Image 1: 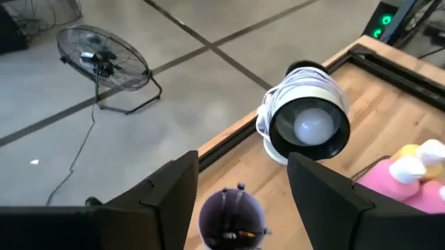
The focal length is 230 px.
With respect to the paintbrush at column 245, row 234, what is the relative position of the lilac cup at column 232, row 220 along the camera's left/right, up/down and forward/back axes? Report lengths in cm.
left 1.3 centimeters, up 0.9 centimeters, forward 1.6 centimeters

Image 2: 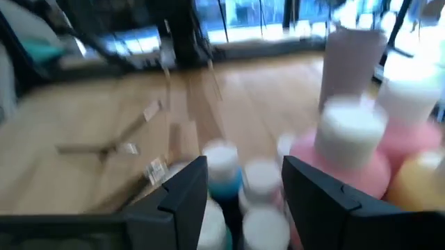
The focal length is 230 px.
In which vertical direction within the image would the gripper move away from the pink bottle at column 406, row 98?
down

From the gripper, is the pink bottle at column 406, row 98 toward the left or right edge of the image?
right

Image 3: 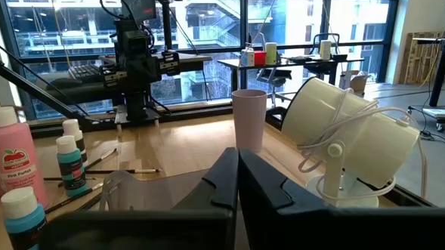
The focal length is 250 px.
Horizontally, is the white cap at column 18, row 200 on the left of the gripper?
yes

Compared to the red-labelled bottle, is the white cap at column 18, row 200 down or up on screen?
down

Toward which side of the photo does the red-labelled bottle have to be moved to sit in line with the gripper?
right

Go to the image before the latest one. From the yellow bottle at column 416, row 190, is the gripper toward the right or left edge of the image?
left

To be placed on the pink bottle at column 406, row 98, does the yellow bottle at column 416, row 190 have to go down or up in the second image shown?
up

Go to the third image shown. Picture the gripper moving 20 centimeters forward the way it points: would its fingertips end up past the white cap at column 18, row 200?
yes

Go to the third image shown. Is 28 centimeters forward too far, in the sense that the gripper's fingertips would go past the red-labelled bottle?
yes

